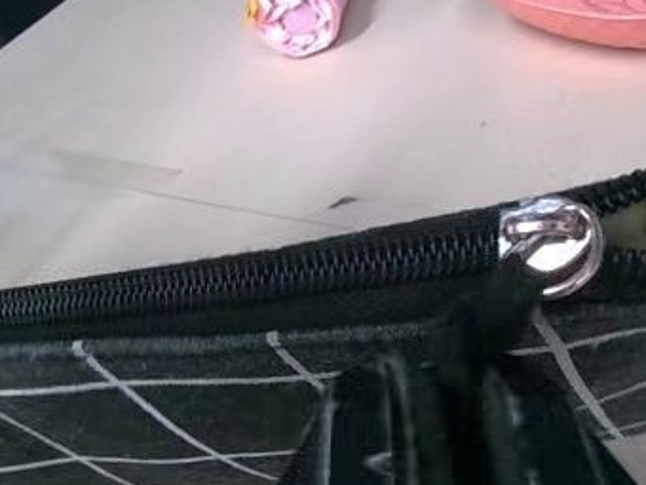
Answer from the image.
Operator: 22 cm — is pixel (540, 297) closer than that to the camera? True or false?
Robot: True
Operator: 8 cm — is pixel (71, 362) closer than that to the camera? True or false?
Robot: False
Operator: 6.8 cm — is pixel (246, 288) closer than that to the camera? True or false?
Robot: False
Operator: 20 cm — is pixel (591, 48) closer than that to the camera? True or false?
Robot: False
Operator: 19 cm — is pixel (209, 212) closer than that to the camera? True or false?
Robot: False
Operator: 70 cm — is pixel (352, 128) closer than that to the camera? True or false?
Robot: True
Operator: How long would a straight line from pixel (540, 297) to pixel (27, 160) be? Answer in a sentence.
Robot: The segment joining pixel (540, 297) and pixel (27, 160) has a length of 43.9 cm.
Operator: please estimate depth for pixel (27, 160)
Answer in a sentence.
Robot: The depth of pixel (27, 160) is 47.3 cm.
